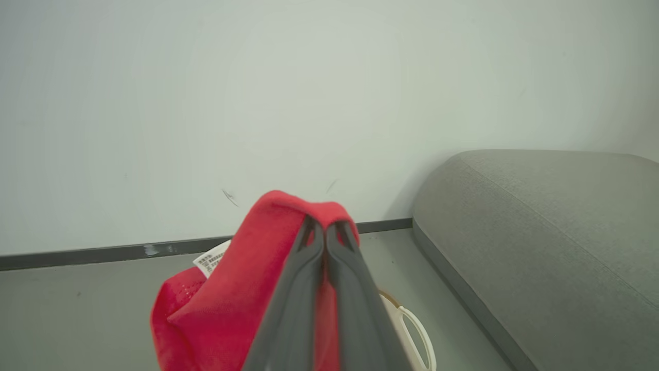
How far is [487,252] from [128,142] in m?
0.761

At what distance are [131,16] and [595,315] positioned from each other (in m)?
0.853

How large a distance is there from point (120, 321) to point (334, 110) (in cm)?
63.7

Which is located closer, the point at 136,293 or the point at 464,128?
the point at 136,293

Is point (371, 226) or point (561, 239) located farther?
point (371, 226)

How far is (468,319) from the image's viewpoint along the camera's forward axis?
64.2cm

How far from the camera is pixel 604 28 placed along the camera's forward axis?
2.055ft

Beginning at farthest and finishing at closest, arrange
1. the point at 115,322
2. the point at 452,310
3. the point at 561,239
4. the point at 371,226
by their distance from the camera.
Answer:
1. the point at 371,226
2. the point at 452,310
3. the point at 115,322
4. the point at 561,239

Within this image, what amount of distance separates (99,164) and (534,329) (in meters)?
0.887

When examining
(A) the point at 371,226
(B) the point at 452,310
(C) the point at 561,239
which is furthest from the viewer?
(A) the point at 371,226

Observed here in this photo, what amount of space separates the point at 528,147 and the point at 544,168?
0.319 meters

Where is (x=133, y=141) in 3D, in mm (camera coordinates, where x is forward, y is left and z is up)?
(481, 379, 76)

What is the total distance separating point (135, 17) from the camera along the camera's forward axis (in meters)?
0.375

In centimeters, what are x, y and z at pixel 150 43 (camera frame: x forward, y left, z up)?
(40.0, 29.2, 22.4)

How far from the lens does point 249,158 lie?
1.889ft

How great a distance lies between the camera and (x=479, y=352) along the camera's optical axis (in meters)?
0.571

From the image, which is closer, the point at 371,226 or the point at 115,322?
the point at 115,322

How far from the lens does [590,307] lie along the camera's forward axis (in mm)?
372

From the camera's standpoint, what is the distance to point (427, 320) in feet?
2.040

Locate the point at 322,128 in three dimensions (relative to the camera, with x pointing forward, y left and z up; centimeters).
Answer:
(58.3, 1.5, 11.9)

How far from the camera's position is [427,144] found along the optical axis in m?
0.699

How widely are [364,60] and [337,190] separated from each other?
0.341 metres

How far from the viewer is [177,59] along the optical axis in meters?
0.425
